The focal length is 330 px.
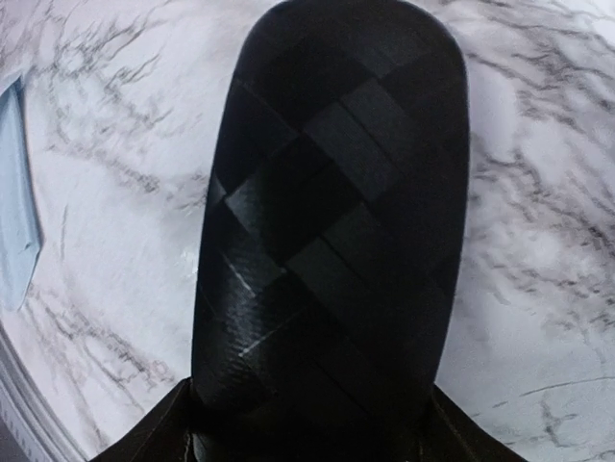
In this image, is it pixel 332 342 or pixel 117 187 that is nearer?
pixel 332 342

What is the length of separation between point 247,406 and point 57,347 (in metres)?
0.153

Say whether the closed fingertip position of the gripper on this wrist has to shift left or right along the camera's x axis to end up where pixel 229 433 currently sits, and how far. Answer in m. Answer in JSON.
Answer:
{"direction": "left", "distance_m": 0.019}

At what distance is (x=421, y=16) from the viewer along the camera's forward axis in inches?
2.76

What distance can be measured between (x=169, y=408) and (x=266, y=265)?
47 mm

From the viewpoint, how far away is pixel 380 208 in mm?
69

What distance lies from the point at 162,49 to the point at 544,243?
0.545 feet

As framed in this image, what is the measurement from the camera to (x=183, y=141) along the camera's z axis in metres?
0.120

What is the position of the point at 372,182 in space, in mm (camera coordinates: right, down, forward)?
(15, -10, 69)

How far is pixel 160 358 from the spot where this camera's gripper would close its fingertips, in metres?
0.067

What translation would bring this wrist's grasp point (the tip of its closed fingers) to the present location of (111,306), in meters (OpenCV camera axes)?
(-0.087, -0.016, 0.038)

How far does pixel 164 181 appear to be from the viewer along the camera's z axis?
0.401 feet

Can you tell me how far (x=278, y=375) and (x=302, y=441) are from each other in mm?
19

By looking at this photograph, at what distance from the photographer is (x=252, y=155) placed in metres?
0.071

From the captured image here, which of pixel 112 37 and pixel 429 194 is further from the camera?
pixel 112 37

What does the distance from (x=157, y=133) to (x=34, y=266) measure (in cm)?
12.0

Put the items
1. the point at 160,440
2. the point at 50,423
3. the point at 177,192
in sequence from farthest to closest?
the point at 50,423 → the point at 177,192 → the point at 160,440

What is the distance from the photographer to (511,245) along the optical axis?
0.087 m

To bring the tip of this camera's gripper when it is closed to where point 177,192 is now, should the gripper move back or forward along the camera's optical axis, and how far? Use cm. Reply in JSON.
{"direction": "forward", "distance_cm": 2.7}

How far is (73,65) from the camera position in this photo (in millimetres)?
146

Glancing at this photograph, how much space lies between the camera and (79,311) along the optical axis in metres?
0.140

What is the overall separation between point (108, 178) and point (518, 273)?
16.5cm

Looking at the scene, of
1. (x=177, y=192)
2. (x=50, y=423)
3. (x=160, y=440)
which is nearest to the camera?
(x=160, y=440)

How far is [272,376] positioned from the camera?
6.9 centimetres

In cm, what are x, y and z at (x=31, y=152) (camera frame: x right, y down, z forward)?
(-16.9, -4.8, 15.7)

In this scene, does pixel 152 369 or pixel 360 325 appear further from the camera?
pixel 152 369

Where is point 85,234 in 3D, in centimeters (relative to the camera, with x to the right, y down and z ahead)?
(-10.4, 0.3, 13.8)
